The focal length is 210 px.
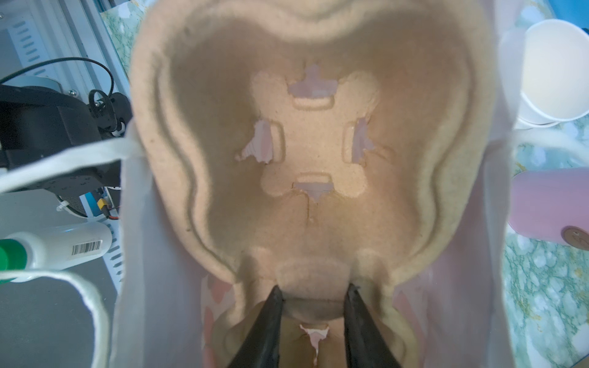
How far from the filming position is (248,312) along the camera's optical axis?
3.43 inches

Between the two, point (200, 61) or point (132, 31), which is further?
point (132, 31)

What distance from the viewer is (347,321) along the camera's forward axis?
7.0 centimetres

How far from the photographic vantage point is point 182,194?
2.73 inches

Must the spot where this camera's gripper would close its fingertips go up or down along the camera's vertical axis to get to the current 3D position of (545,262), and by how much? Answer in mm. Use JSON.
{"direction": "down", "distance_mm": 81}

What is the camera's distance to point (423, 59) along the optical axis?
6.3 centimetres

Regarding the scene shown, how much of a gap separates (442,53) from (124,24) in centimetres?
46.4

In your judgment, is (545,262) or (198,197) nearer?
(198,197)

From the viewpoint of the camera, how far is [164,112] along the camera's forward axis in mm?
62

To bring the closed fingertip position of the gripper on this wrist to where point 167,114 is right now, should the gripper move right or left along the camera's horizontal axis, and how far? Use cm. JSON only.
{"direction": "left", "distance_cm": 4.3}

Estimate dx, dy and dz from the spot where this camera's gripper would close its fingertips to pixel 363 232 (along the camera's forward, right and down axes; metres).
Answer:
(0.001, 0.025, -0.027)

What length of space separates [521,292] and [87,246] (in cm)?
63.9

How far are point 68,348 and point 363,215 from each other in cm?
45.5

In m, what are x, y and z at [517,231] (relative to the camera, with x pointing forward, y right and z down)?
(0.337, 0.337, 0.081)

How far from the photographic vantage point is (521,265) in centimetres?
33.9

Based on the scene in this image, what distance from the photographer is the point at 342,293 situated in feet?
0.287

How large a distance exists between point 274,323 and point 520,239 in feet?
1.481

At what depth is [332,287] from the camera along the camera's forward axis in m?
0.087

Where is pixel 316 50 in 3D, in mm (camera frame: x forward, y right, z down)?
(64, 2, -37)

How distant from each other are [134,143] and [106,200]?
338 mm

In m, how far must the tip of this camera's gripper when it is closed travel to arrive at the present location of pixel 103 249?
0.345

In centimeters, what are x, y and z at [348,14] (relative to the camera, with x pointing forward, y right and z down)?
(5.5, 1.0, -4.1)

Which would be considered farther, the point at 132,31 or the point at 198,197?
the point at 132,31

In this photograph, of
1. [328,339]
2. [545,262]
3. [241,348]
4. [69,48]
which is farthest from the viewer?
[545,262]

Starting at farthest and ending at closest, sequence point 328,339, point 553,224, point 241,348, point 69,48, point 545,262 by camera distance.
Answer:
1. point 545,262
2. point 69,48
3. point 553,224
4. point 328,339
5. point 241,348

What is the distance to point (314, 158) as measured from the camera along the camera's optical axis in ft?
0.331

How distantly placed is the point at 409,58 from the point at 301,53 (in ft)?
0.113
